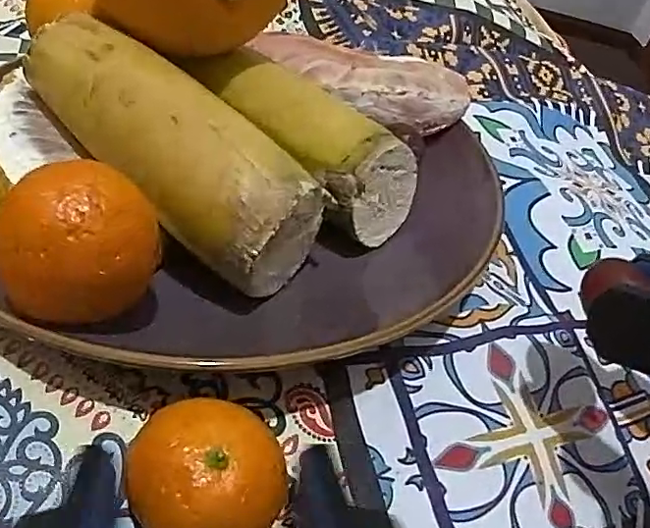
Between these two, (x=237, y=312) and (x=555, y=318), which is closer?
(x=237, y=312)

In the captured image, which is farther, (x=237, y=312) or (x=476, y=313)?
(x=476, y=313)

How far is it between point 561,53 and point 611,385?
12.13 inches

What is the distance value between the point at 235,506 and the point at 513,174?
0.18 m

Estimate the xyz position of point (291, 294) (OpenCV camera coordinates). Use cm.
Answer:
(-0.9, 0.8, 15.8)

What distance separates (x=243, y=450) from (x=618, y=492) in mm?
110

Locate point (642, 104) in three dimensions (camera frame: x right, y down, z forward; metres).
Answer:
(0.207, -0.103, 0.341)

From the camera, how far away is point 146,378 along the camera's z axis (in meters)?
0.14

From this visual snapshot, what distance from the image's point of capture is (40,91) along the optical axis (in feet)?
0.53

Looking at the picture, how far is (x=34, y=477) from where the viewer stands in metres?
0.12

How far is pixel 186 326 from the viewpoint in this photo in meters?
0.14

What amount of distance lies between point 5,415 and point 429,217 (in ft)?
0.45

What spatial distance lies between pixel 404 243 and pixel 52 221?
10.5 cm

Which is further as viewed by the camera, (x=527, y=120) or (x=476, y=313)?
(x=527, y=120)

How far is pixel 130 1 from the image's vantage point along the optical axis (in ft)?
0.51

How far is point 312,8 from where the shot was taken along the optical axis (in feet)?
1.05

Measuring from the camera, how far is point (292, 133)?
173 millimetres

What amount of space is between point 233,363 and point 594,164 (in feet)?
0.77

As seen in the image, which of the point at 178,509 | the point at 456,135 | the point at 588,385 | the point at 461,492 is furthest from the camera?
the point at 456,135

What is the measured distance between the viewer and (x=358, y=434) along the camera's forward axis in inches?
5.76

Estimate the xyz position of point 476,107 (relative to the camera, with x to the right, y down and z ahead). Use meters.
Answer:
(0.071, -0.071, 0.265)

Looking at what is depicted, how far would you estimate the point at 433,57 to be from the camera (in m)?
0.29

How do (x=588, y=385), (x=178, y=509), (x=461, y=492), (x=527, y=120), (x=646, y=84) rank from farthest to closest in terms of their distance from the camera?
1. (x=646, y=84)
2. (x=527, y=120)
3. (x=588, y=385)
4. (x=461, y=492)
5. (x=178, y=509)
